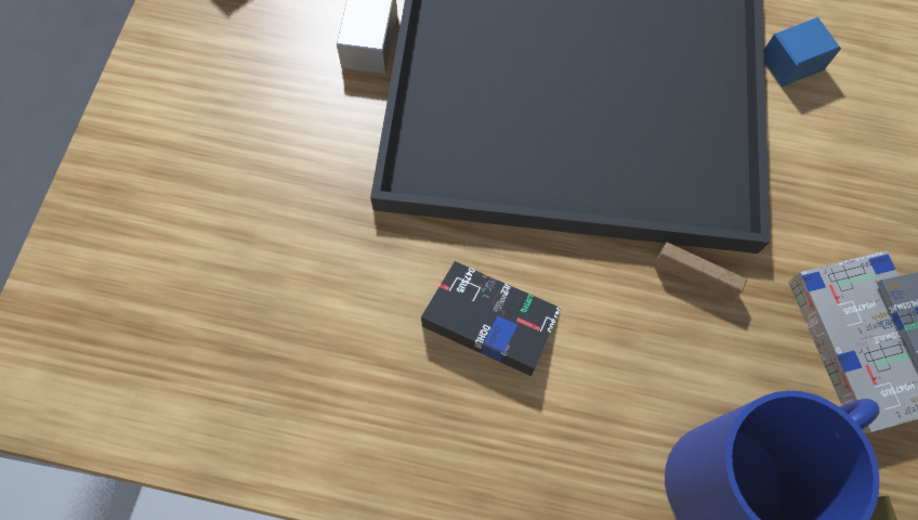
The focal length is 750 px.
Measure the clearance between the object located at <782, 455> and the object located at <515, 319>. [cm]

10

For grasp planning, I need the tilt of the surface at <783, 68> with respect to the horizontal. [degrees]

90

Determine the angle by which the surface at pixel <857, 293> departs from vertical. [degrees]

90

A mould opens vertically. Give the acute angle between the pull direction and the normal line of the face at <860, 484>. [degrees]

90

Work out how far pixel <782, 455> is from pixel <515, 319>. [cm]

18

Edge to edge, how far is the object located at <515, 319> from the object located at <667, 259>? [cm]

7

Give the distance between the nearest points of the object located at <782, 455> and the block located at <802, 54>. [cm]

25

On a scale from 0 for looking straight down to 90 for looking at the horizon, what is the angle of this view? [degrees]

21

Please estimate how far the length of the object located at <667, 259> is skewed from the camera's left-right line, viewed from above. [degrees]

27

